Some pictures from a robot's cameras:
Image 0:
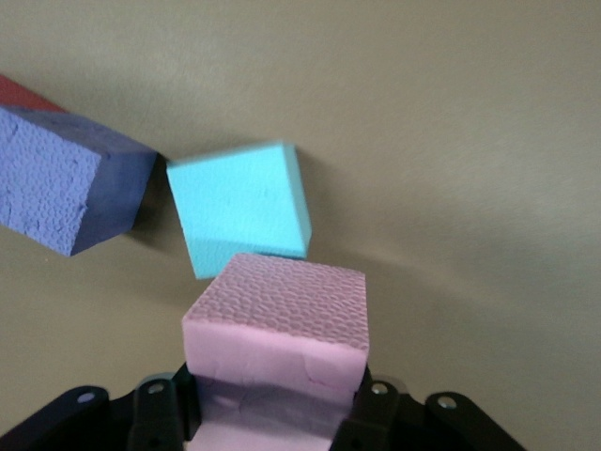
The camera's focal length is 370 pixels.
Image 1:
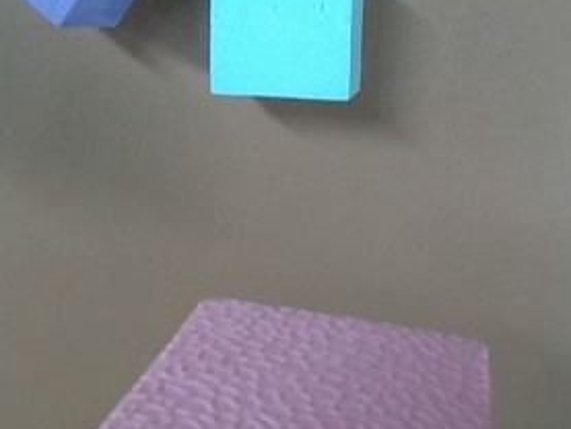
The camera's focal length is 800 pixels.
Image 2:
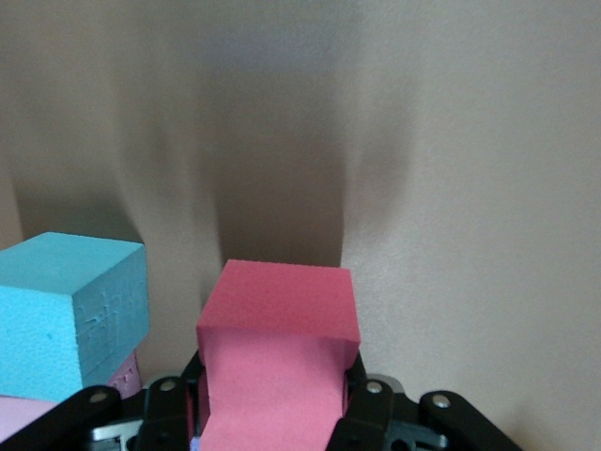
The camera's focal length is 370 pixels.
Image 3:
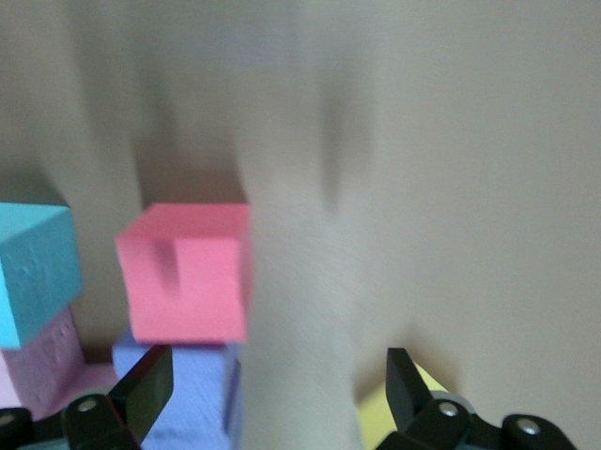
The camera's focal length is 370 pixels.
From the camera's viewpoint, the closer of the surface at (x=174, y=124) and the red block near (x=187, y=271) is the red block near (x=187, y=271).
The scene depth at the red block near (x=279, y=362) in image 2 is 0.129 m.
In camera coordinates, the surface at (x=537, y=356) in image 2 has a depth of 0.207 m.
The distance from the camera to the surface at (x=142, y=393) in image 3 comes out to 0.123 m.
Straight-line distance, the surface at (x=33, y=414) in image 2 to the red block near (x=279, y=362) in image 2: 0.133 m.
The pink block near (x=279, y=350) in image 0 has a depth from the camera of 0.112 m.
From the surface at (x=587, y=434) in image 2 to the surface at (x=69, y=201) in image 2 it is 0.335 m.
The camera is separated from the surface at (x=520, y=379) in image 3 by 0.294 m.
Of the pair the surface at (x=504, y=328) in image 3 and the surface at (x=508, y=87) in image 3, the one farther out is the surface at (x=504, y=328) in image 3.
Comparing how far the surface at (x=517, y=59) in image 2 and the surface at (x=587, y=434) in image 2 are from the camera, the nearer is the surface at (x=517, y=59) in image 2.
